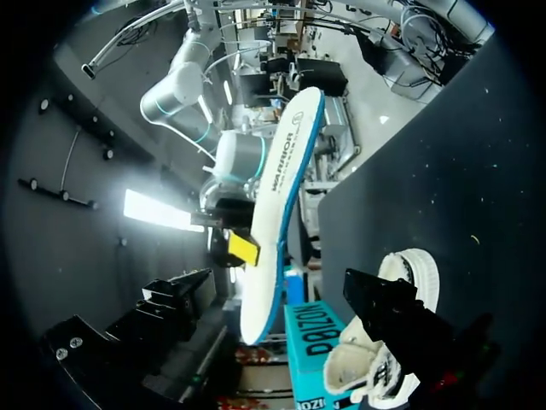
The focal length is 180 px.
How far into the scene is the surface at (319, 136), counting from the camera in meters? 2.15 meters.
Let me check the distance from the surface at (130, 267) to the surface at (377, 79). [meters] 3.75 meters.
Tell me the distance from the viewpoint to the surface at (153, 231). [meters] 2.60 meters.
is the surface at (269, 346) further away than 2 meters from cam Yep.
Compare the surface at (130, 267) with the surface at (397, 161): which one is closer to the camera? The surface at (397, 161).
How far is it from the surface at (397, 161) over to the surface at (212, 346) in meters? 5.03 meters.
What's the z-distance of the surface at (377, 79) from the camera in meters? 1.04 meters.
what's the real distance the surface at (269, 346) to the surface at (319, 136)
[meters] 3.84 meters.
